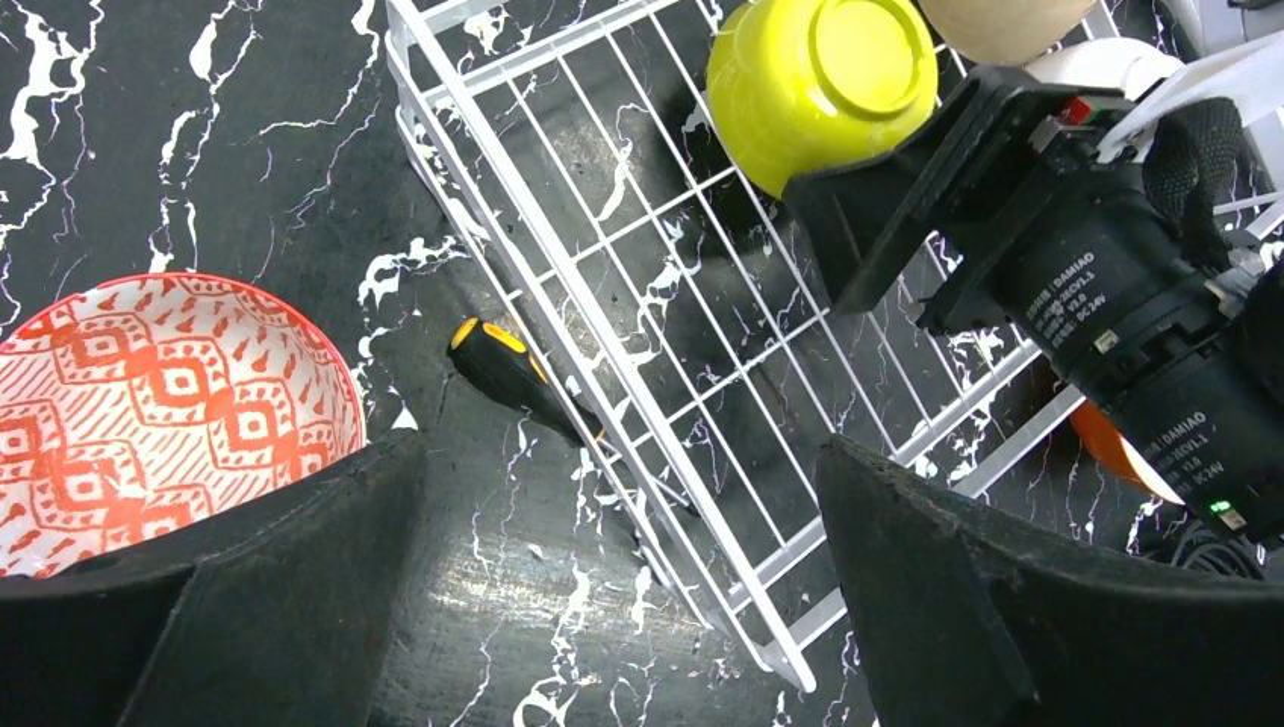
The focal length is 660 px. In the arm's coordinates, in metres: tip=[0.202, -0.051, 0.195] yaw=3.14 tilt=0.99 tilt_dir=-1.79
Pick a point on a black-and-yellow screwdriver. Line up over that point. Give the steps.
Black-and-yellow screwdriver: at (488, 352)
Going straight down, the gripper lands at: (511, 432)
Error right in the image ≈ -0.014 m
Error up in the image ≈ 0.037 m
Image right, in the arm's axes = (cos(yaw), sin(yaw)) = (cos(3.14), sin(3.14)) = (-1.000, 0.002)
Image up, in the arm's axes = (-sin(yaw), cos(yaw)) = (-0.002, -1.000)
Move = error right * image right + error up * image up = -0.014 * (-1.000, 0.002) + 0.037 * (-0.002, -1.000) = (0.014, -0.037) m
Target = tip + move = (0.202, -0.051) + (0.014, -0.037) = (0.216, -0.088) m
Length of the move = sqrt(0.014^2 + (-0.037)^2) = 0.040 m
Lined up before the move (within 0.02 m)? 0.040 >= 0.02, so no
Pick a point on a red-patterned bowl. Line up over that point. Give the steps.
Red-patterned bowl: at (180, 402)
Going straight down, the gripper lands at: (511, 432)
Error right in the image ≈ -0.133 m
Error up in the image ≈ 0.013 m
Image right, in the arm's axes = (cos(yaw), sin(yaw)) = (cos(3.14), sin(3.14)) = (-1.000, 0.002)
Image up, in the arm's axes = (-sin(yaw), cos(yaw)) = (-0.002, -1.000)
Move = error right * image right + error up * image up = -0.133 * (-1.000, 0.002) + 0.013 * (-0.002, -1.000) = (0.133, -0.013) m
Target = tip + move = (0.202, -0.051) + (0.133, -0.013) = (0.335, -0.064) m
Length of the move = sqrt(0.133^2 + (-0.013)^2) = 0.134 m
Lined up before the move (within 0.02 m)? 0.134 >= 0.02, so no
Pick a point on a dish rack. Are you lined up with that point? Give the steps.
Dish rack: at (738, 556)
Going straight down, the gripper lands at: (511, 432)
Error right in the image ≈ 0.051 m
Error up in the image ≈ -0.036 m
Image right, in the arm's axes = (cos(yaw), sin(yaw)) = (cos(3.14), sin(3.14)) = (-1.000, 0.002)
Image up, in the arm's axes = (-sin(yaw), cos(yaw)) = (-0.002, -1.000)
Move = error right * image right + error up * image up = 0.051 * (-1.000, 0.002) + (-0.036) * (-0.002, -1.000) = (-0.051, 0.036) m
Target = tip + move = (0.202, -0.051) + (-0.051, 0.036) = (0.151, -0.015) m
Length of the move = sqrt((-0.051)^2 + 0.036^2) = 0.062 m
Lined up (within 0.02 m)? 0.062 >= 0.02, so no
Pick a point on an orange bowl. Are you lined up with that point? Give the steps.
Orange bowl: at (1093, 435)
Going straight down, the gripper lands at: (511, 432)
Error right in the image ≈ 0.354 m
Error up in the image ≈ -0.003 m
Image right, in the arm's axes = (cos(yaw), sin(yaw)) = (cos(3.14), sin(3.14)) = (-1.000, 0.002)
Image up, in the arm's axes = (-sin(yaw), cos(yaw)) = (-0.002, -1.000)
Move = error right * image right + error up * image up = 0.354 * (-1.000, 0.002) + (-0.003) * (-0.002, -1.000) = (-0.354, 0.004) m
Target = tip + move = (0.202, -0.051) + (-0.354, 0.004) = (-0.152, -0.047) m
Length of the move = sqrt((-0.354)^2 + 0.004^2) = 0.354 m
Lined up (within 0.02 m)? 0.354 >= 0.02, so no
